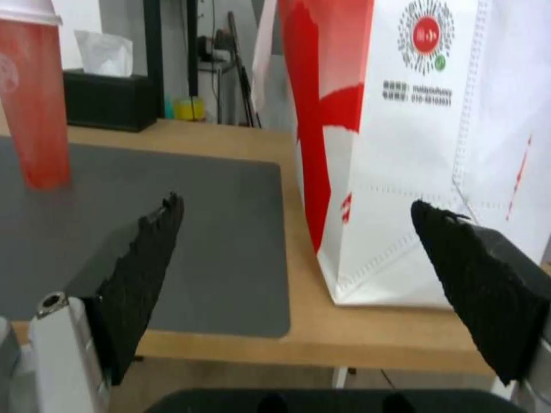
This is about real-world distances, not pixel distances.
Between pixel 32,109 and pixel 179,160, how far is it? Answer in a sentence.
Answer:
I'd say 234 mm.
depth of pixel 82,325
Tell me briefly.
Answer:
69 mm.
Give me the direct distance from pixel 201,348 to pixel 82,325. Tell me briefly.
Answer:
Around 192 mm, point to point.
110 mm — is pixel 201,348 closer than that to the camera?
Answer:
no
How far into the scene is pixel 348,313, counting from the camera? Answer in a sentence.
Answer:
That's 276 mm.
